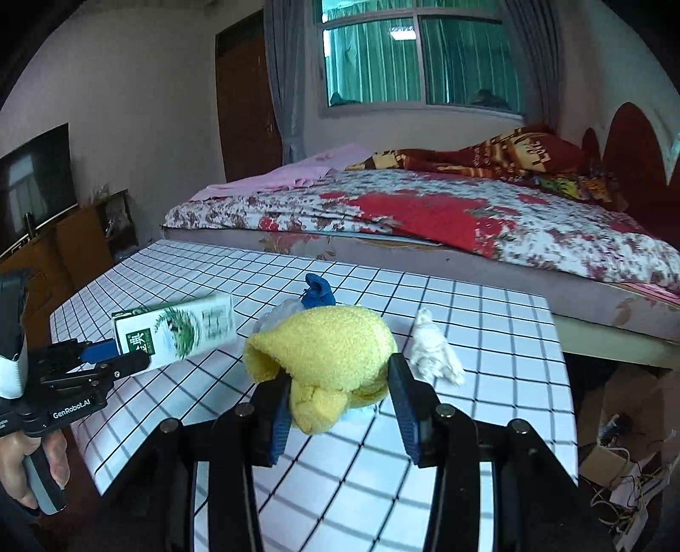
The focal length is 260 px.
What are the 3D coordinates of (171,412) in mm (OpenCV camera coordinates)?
(-195, 138, 228)

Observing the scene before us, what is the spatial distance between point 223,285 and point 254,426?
45.3 centimetres

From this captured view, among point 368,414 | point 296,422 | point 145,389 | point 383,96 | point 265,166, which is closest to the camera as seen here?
point 296,422

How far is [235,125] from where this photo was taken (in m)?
2.018

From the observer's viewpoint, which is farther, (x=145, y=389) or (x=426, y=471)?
(x=145, y=389)

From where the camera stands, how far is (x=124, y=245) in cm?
159.3

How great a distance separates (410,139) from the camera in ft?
5.233

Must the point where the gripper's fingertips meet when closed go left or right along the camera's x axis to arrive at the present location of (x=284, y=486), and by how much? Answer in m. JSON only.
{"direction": "left", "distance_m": 0.049}

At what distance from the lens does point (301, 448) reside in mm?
200

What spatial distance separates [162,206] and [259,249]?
6.999ft

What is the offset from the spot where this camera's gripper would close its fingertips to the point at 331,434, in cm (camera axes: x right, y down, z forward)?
(-1.1, 9.3, 8.2)

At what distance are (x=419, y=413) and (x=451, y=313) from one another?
29.8cm

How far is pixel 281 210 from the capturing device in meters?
0.605

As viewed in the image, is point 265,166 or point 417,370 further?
point 265,166

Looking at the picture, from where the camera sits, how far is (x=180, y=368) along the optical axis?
28.8cm

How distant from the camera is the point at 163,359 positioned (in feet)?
0.634

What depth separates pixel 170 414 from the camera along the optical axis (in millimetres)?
226

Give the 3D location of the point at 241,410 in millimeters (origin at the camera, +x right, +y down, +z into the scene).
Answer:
(-32, 38, 73)

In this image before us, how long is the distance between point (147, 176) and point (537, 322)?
8.949ft

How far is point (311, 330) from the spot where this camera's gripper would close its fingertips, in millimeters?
26

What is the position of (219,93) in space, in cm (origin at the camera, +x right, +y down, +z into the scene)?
(-127.3, -205.6, 188.5)

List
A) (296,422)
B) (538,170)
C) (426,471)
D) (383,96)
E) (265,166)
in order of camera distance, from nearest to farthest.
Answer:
1. (296,422)
2. (426,471)
3. (538,170)
4. (383,96)
5. (265,166)

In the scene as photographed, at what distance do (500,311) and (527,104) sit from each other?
5.833 ft

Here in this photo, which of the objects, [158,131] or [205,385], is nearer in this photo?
[205,385]

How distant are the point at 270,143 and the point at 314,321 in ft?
7.697

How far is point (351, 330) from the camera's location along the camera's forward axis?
0.405 ft

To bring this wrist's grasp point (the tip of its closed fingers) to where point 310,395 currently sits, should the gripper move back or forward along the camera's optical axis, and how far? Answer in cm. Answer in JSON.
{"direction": "back", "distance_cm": 2.7}
